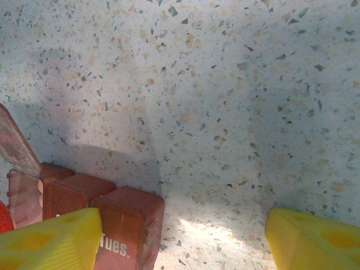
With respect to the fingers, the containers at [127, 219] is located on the left.
